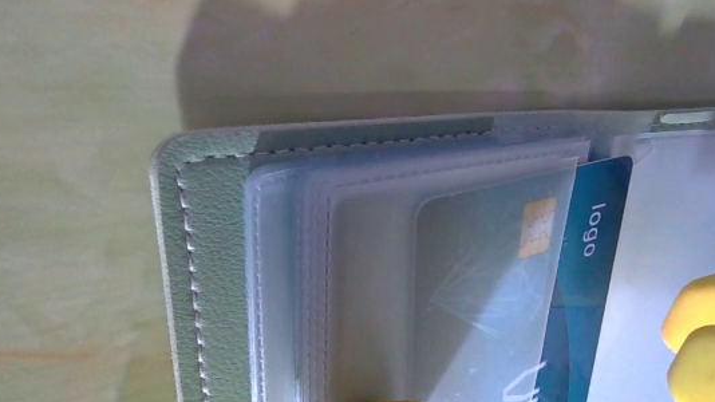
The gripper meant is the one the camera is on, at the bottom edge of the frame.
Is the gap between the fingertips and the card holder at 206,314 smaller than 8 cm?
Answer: yes
